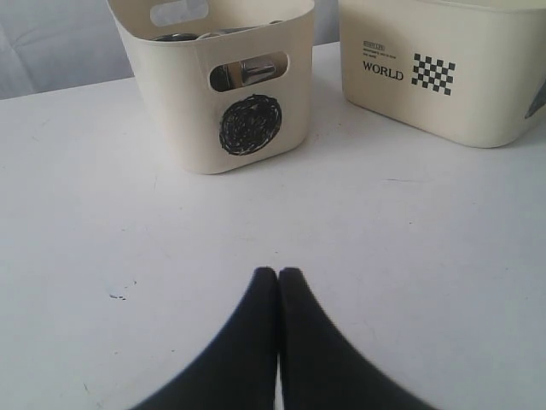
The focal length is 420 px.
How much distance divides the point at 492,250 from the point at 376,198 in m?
0.102

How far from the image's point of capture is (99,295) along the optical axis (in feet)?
1.039

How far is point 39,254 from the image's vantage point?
35.7 cm

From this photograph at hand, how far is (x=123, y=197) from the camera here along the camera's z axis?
416 mm

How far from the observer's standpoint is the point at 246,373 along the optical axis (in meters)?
0.068

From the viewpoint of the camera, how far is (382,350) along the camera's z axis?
264 millimetres

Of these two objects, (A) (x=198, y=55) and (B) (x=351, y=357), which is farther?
(A) (x=198, y=55)

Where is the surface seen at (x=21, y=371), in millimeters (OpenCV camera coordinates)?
(-159, 118, 269)

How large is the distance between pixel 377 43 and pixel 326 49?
0.966 feet

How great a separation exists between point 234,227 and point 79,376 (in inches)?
6.19

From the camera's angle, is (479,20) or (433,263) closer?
(433,263)

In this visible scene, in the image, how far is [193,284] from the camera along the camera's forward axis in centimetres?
31.9

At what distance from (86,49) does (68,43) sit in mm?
27

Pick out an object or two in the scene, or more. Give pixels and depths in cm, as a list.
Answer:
- circle bin (222, 85): 37.9 cm

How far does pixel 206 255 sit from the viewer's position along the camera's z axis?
34.1 cm

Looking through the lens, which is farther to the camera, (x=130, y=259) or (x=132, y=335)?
(x=130, y=259)

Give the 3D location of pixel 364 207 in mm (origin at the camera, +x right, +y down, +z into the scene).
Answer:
(83, 20, 377)

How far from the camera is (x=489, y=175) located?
1.319 feet
